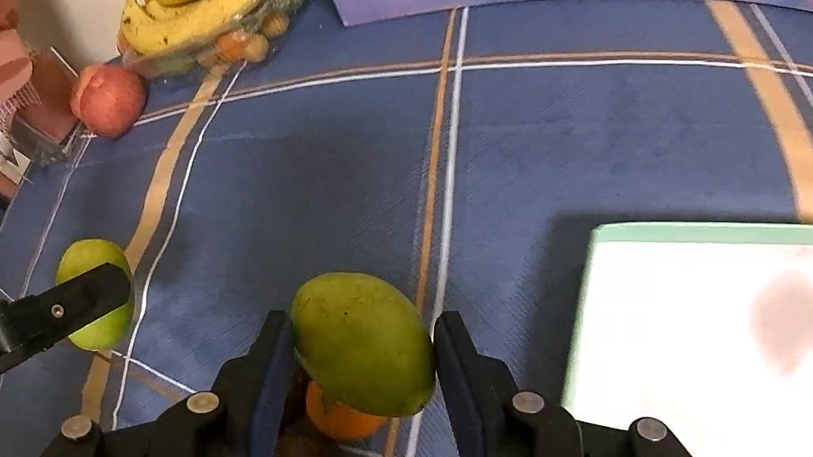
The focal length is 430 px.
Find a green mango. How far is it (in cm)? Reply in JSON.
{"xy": [363, 342], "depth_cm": 11.1}
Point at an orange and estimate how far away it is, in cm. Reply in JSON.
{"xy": [332, 417], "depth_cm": 16.0}
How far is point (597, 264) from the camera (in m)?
0.166
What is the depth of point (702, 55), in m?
0.186
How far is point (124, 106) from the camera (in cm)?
37.9
